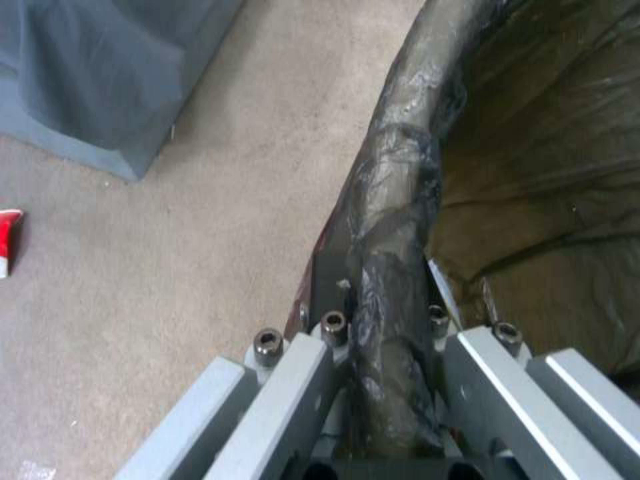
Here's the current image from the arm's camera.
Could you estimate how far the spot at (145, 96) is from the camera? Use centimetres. Approximately 44.7 cm.
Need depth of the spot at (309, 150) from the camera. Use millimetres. It's 597 mm away.
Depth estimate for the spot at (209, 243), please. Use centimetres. Depth: 53.4 cm.
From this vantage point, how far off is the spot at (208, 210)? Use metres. Approximately 0.558 m.
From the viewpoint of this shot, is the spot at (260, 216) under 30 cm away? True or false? false
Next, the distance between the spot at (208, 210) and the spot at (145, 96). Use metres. 0.163 m
